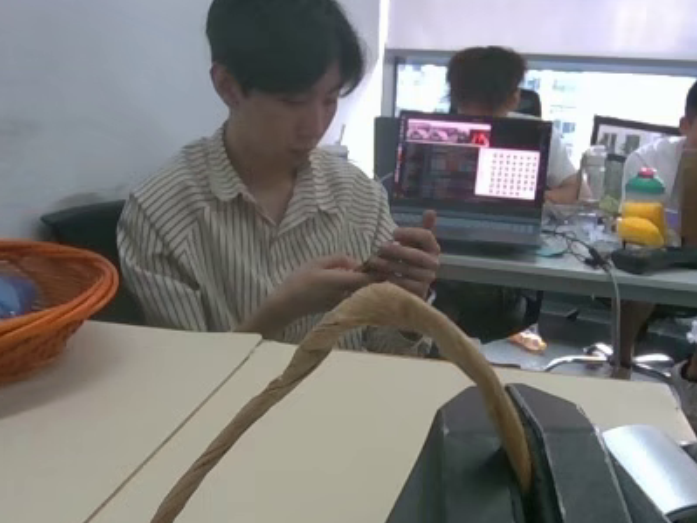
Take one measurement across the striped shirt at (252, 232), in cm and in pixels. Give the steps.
True span ≈ 22.8 cm
Edge pixels: (203, 139), (280, 284)
Span in the image = √((280 - 203)² + (284 - 139)²) = 164 px
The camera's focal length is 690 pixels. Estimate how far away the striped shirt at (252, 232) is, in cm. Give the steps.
Depth = focal length · true span / span in the image = 690 · 22.8 / 164 = 95.9 cm
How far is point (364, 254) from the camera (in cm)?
104.6
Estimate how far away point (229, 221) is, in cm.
94.1
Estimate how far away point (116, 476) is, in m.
0.475
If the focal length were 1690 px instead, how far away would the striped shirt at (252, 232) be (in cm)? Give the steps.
Depth = focal length · true span / span in the image = 1690 · 22.8 / 164 = 235.0 cm
